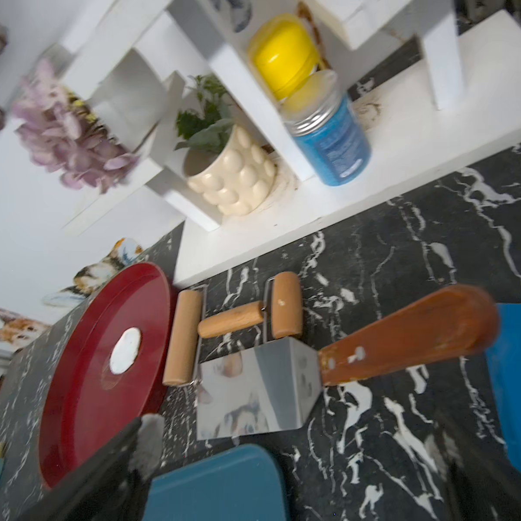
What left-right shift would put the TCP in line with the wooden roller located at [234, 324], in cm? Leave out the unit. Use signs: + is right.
-6.7
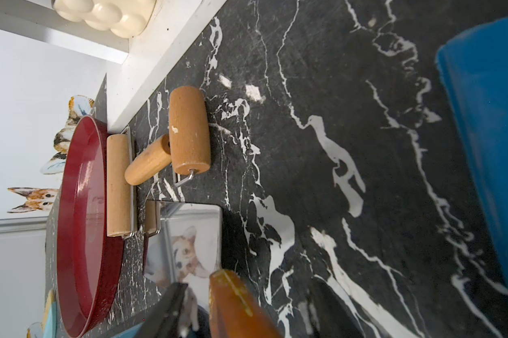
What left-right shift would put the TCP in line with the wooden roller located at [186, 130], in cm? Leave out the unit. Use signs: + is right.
-4.6
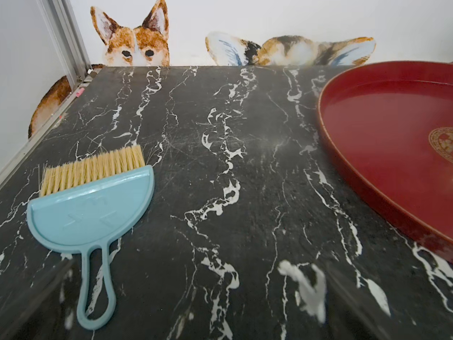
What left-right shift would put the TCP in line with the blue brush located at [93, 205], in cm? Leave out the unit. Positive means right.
-9.3
